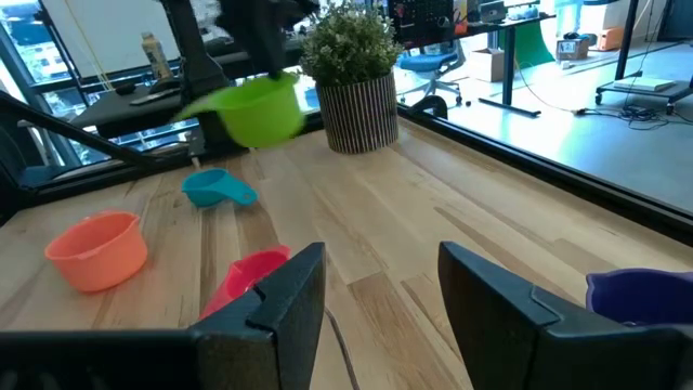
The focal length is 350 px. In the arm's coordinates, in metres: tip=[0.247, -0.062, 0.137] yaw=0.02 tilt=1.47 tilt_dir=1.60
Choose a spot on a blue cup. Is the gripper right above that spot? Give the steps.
Blue cup: at (210, 185)
Spot straight below the gripper: below the picture
Gap right in the picture ≈ -0.230 m
Gap up in the picture ≈ 0.358 m
Picture right, in the arm's axes = (cos(yaw), sin(yaw)) = (cos(0.02), sin(0.02)) = (1.000, 0.020)
Picture up, in the arm's axes = (-sin(yaw), cos(yaw)) = (-0.020, 1.000)
Move = gap right × picture right + gap up × picture up = -0.230 × (1.000, 0.020) + 0.358 × (-0.020, 1.000) = (-0.237, 0.353) m
Goal = tip + move = (0.247, -0.062) + (-0.237, 0.353) = (0.010, 0.291) m
Distance to move = √((-0.237)² + 0.353²) = 0.425 m
Lined up (within 0.02 m)? 0.425 ≥ 0.02, so no
